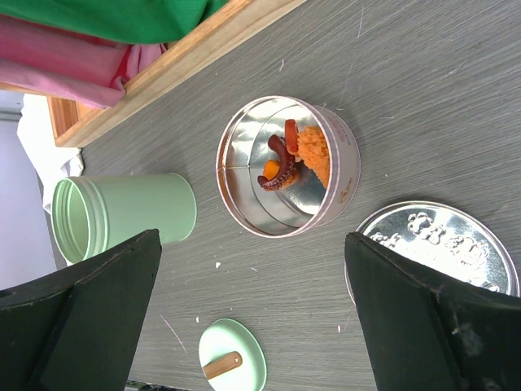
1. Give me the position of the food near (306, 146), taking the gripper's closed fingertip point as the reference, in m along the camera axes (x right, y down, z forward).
(0.049, -0.067, 0.151)
